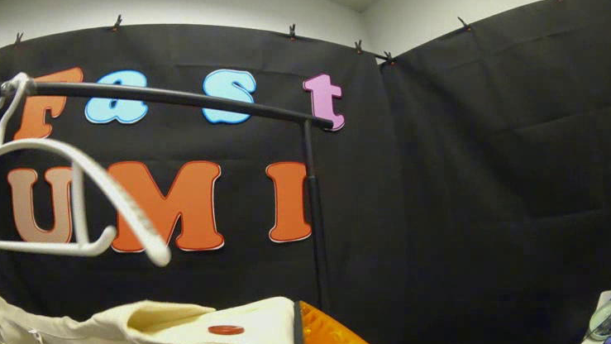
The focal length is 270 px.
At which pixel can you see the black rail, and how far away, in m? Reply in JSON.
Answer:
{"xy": [155, 95], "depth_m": 0.259}

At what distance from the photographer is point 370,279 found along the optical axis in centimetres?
103.7

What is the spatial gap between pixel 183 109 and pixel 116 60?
0.398 meters

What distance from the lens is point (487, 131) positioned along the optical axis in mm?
897

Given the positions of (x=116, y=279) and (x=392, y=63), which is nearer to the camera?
(x=116, y=279)

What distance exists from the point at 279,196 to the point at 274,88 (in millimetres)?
495

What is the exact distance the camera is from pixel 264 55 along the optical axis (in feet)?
3.452

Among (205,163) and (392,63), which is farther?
(392,63)

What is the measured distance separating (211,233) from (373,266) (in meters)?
0.703

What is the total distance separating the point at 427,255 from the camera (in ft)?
3.440

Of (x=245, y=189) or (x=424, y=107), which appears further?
(x=424, y=107)

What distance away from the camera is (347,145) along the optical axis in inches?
44.25

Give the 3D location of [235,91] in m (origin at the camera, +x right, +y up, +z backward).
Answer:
(-0.264, 0.353, -0.945)

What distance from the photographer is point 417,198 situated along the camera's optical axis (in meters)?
1.164

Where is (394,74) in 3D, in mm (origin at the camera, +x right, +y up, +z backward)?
(518, 636, -1364)

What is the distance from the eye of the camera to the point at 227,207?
0.826m

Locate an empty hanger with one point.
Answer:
(62, 200)

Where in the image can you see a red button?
[226,330]

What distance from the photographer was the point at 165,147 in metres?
0.784

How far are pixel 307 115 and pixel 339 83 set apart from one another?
2.884 feet
